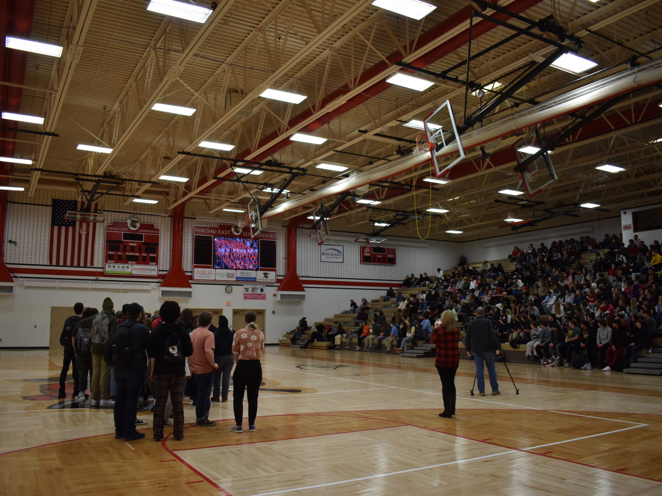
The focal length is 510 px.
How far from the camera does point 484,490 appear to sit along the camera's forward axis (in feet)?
13.6

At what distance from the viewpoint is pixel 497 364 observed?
16.6m

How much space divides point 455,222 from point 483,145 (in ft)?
55.3

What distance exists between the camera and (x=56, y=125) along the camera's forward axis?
16.8 metres

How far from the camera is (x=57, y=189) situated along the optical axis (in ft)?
75.2

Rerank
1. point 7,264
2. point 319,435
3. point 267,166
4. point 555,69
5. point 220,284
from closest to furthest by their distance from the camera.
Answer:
point 319,435, point 555,69, point 267,166, point 7,264, point 220,284

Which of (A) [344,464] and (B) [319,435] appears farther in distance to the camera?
(B) [319,435]

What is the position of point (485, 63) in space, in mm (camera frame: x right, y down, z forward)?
(3560, -4247, 11808)

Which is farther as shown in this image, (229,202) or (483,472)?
(229,202)

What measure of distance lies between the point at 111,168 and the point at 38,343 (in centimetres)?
854

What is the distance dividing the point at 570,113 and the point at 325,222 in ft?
42.7

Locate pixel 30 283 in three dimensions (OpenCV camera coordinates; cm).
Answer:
(-1341, 157, 2270)

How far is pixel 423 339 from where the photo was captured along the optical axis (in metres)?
21.3

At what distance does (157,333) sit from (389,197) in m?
18.5

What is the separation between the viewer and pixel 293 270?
93.8 feet

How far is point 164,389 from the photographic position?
5678mm

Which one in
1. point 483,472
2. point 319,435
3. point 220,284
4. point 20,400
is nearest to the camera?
point 483,472

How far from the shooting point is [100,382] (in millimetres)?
7845

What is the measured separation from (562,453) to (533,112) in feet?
29.3

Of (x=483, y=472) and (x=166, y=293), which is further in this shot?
(x=166, y=293)

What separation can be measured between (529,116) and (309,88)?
5731mm

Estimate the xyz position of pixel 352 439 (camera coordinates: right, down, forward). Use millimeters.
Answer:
(254, 2244, 5987)

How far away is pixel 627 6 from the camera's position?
10.2 metres
